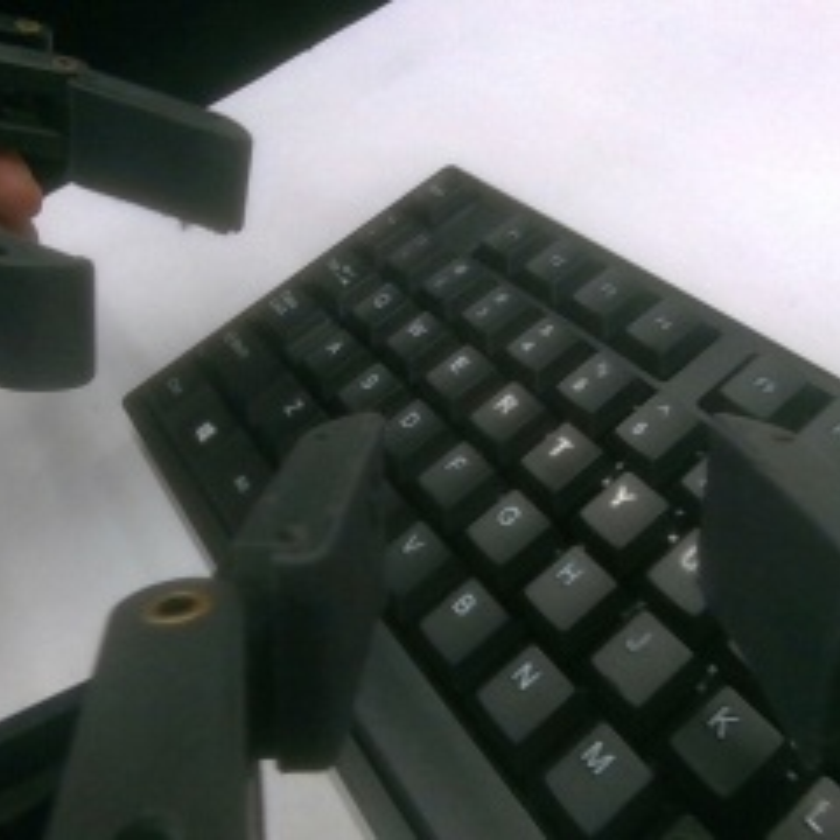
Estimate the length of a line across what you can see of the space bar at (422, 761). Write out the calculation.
True size ≈ 1.7 cm
Endpoints: (387, 789), (465, 729)
Apparent size = sqrt((465 - 387)^2 + (789 - 729)^2) = 98 px
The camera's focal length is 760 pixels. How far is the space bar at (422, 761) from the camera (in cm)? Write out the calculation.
Distance = focal length * true size / apparent size = 760 * 1.7 / 98 = 13.2 cm
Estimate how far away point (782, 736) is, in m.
0.122
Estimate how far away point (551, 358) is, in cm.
18.1
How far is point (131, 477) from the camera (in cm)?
22.2
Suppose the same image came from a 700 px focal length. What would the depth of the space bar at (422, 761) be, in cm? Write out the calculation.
Distance = focal length * true size / apparent size = 700 * 1.7 / 98 = 12.1 cm
